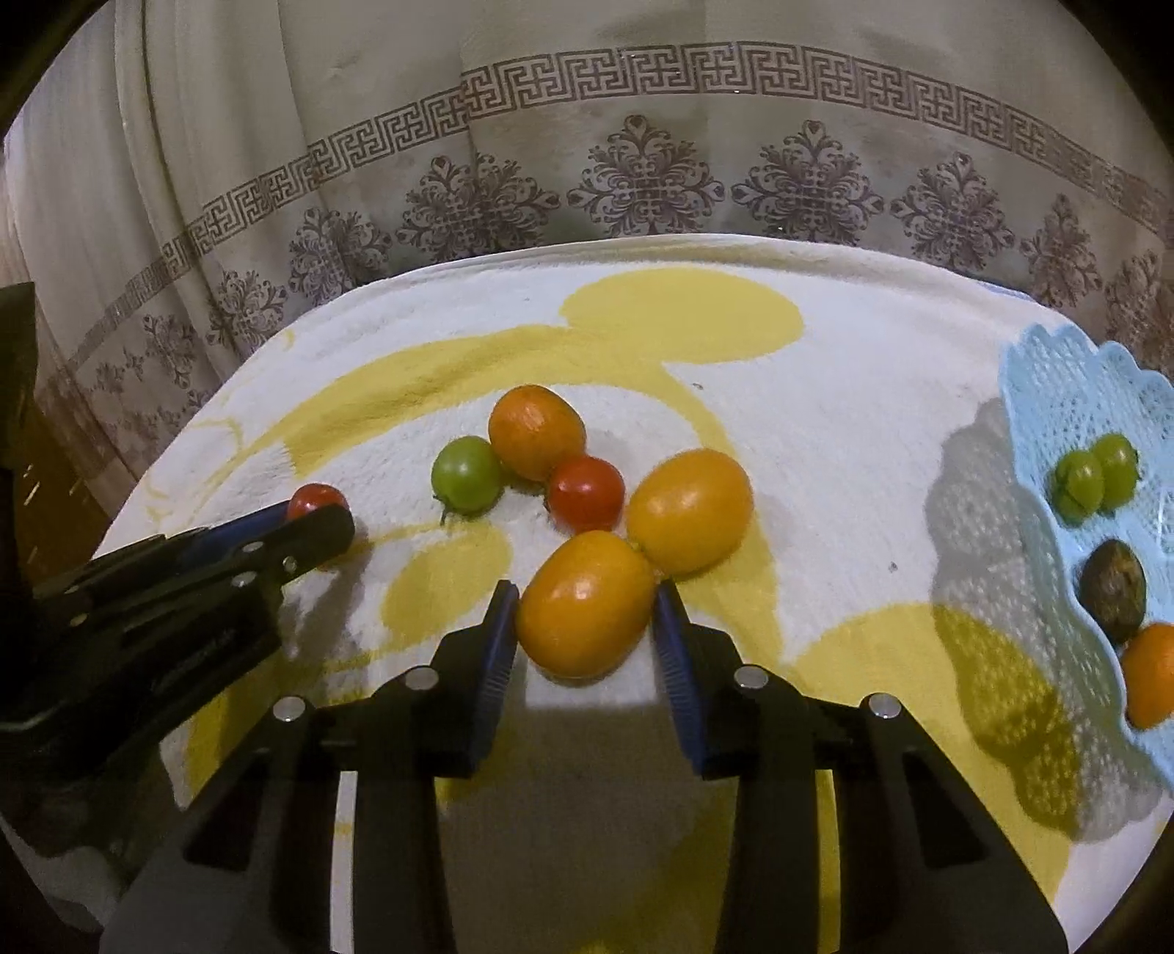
Input: The small orange seen at (536, 428) doesn't move. Which way, right or left, does the small red tomato seen at (307, 498) need to travel in the image to reach it?
Output: right
Input: From this view, does the small orange seen at (536, 428) appear wider than 7 cm? Return a boolean.
Output: False
Input: Does the green tomato seen at (467, 472) have a width below 1.3 cm? Return a boolean.
Output: False
